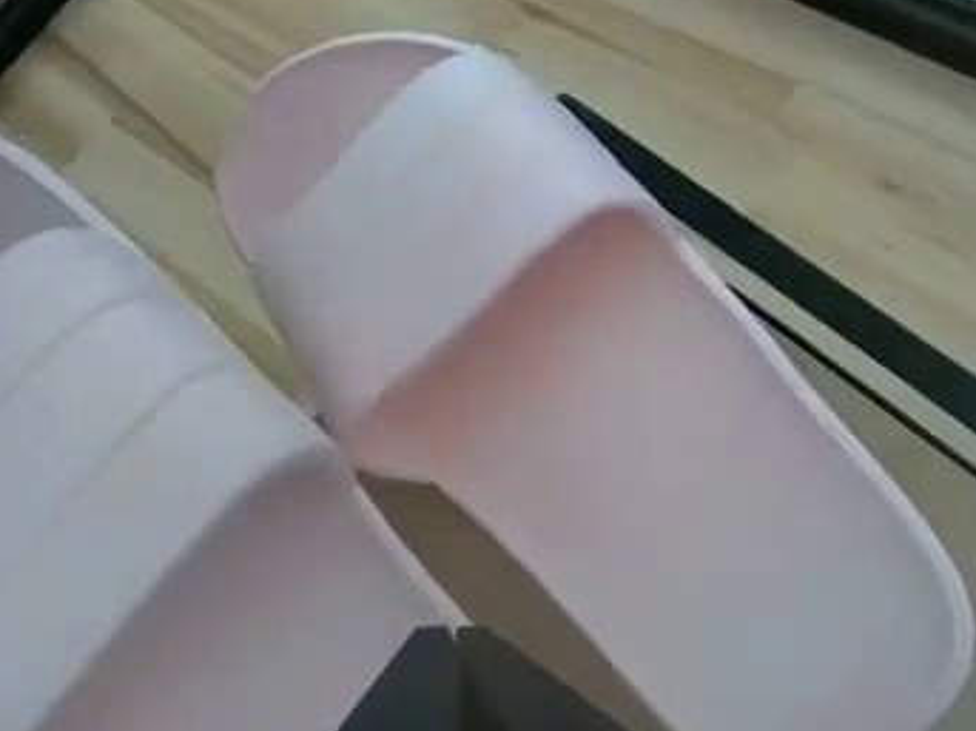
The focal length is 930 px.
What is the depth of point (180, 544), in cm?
16.3
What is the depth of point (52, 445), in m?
0.17
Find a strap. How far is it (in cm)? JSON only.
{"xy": [419, 226], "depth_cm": 23.5}
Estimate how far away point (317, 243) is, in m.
0.25
